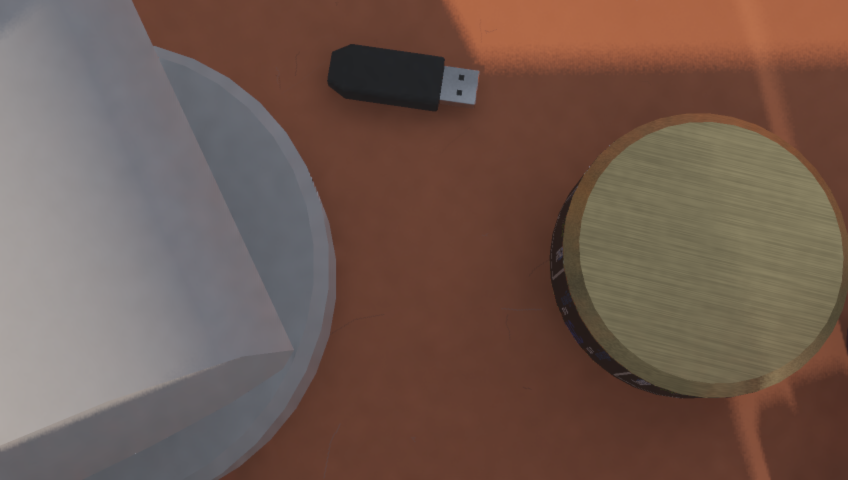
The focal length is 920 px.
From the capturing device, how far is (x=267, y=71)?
310 millimetres

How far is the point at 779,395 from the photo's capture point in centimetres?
29.4

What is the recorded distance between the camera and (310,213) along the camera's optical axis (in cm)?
26.7

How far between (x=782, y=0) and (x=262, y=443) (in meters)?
0.229

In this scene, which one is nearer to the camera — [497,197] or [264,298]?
[264,298]

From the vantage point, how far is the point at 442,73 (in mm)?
301

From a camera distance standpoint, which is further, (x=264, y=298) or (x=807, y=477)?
(x=807, y=477)

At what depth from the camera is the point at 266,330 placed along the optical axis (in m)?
0.151

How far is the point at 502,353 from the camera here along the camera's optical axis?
11.60 inches

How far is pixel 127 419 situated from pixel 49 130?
46 millimetres

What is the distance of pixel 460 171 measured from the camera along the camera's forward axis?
0.305 meters

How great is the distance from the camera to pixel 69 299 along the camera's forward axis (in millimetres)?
118

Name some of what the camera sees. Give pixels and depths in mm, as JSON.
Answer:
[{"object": "USB stick", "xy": [400, 78], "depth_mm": 300}]

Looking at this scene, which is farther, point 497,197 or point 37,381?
point 497,197

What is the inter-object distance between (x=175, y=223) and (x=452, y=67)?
0.593 ft

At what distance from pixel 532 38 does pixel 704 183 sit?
82mm

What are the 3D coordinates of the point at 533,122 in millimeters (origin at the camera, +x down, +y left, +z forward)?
(-40, -37, 308)

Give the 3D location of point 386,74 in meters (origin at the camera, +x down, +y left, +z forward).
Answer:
(-0.054, 0.012, 0.300)
